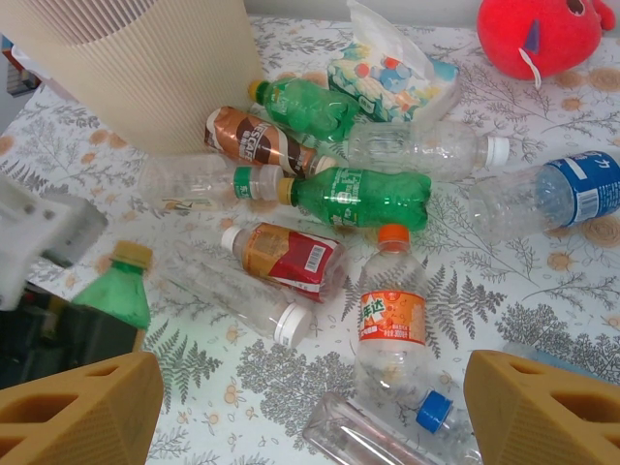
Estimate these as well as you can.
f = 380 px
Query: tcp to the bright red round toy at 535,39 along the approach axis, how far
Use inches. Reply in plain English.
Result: Only counting the approach direction, the bright red round toy at 535,39 is forward of the fingertip plane by 14.5 in.
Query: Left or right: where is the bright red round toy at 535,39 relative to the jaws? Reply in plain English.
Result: To reach the bright red round toy at 535,39, the hand has to go right.
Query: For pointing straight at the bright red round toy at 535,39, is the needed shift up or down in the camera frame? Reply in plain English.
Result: Aiming the end effector at the bright red round toy at 535,39 requires, in the camera image, a move up.
